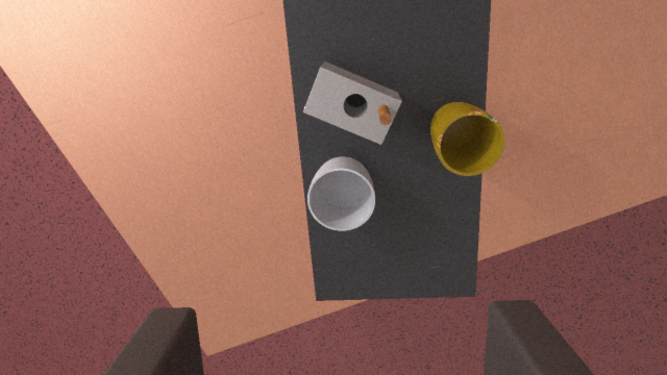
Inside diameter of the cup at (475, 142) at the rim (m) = 0.056
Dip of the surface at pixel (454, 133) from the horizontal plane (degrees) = 0
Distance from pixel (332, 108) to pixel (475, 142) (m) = 0.160
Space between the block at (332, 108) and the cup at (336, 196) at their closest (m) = 0.036
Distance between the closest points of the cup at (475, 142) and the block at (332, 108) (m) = 0.041
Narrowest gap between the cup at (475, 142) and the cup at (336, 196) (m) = 0.073
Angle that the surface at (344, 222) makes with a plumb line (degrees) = 2
